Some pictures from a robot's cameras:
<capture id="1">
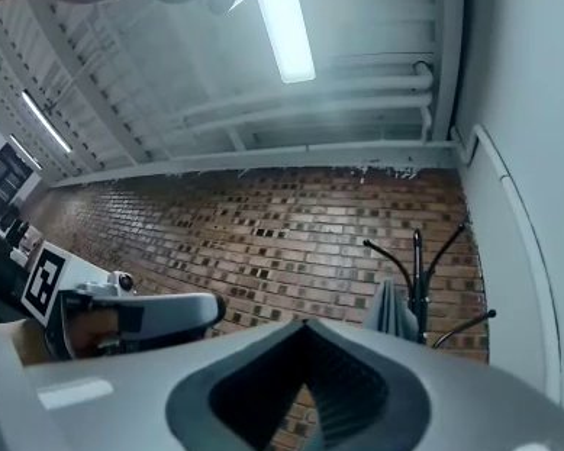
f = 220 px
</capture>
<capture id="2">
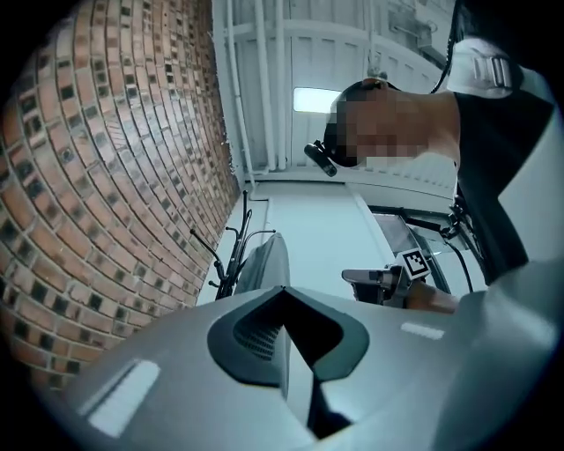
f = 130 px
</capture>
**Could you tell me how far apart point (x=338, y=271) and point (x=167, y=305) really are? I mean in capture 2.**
About 1.00 m

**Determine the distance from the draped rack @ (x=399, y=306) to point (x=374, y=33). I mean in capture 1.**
About 1.48 m

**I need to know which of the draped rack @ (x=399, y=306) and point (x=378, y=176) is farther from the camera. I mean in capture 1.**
Point (x=378, y=176)

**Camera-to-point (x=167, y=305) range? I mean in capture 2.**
About 0.45 m

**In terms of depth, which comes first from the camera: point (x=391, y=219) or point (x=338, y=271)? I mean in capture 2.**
Point (x=338, y=271)

